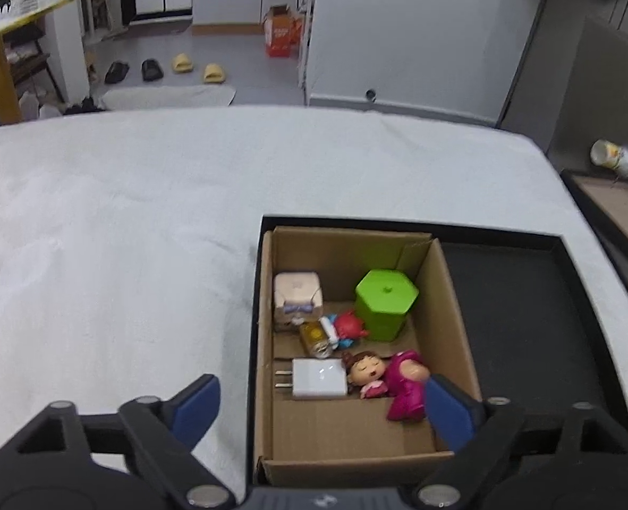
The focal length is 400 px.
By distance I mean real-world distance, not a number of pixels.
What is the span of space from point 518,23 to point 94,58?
2.378 meters

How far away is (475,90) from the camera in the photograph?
1.596 metres

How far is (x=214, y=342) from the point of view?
0.372m

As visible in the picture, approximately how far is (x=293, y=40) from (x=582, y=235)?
197.7 centimetres

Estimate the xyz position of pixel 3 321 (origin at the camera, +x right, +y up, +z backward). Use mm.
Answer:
(-373, -70, -361)

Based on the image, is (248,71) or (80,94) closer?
(80,94)

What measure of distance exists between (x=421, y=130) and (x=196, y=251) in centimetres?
48.5

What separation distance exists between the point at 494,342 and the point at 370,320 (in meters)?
0.159

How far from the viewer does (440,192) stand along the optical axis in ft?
1.924

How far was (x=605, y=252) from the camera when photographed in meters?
0.587

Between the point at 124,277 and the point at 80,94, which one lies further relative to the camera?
the point at 80,94

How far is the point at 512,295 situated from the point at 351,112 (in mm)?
460

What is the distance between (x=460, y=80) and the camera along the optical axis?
1573 millimetres

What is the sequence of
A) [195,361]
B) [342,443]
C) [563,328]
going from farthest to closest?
[563,328], [195,361], [342,443]

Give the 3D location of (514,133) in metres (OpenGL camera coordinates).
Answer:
(0.901, 0.570, -1.573)

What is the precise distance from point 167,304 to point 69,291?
0.131m

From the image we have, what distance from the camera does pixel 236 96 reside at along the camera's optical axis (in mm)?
1735

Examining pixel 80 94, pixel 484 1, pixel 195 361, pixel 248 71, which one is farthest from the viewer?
pixel 248 71

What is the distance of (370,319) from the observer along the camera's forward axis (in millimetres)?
354

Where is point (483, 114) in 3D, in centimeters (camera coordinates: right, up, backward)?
(80.3, 68.7, -168.9)

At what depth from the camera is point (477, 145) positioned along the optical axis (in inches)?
27.37

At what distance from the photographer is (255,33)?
237.6cm

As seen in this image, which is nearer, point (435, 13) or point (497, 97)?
point (435, 13)
